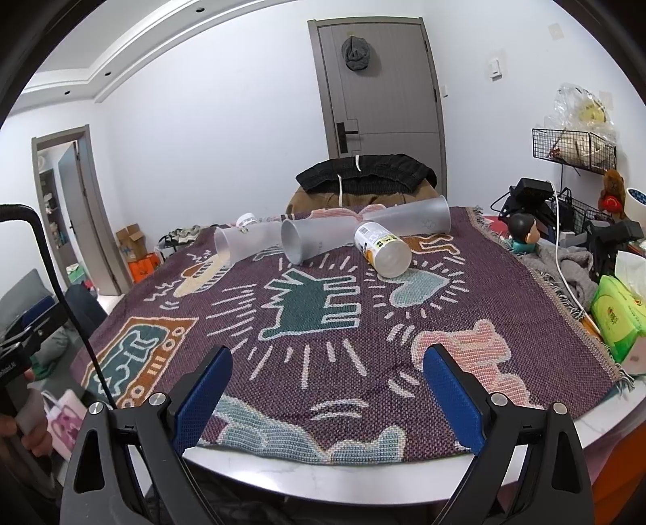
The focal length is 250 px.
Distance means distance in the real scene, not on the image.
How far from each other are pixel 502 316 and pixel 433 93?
1857 millimetres

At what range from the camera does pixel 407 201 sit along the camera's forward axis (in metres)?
0.71

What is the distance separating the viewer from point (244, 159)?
1705 millimetres

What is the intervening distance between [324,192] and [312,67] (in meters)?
1.31

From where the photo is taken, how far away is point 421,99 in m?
1.37

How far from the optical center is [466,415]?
65mm

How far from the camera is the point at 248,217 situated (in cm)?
59.4

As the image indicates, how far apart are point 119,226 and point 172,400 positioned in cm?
309.6

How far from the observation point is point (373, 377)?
22.1 cm

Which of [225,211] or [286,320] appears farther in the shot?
[225,211]

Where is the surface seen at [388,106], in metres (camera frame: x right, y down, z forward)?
(0.440, -1.227, 1.434)

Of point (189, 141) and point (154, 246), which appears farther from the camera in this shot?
point (154, 246)

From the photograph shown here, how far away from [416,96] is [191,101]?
1.77 meters

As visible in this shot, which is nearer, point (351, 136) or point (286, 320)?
point (286, 320)

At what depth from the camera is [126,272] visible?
7.126ft

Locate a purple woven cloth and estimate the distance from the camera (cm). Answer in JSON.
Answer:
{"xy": [363, 343], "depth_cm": 26.2}

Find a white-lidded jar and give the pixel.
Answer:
[247,220]

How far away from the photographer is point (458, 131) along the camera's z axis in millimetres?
1226

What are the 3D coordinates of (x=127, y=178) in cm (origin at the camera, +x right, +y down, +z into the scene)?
(-201.9, -100.8, 177.1)
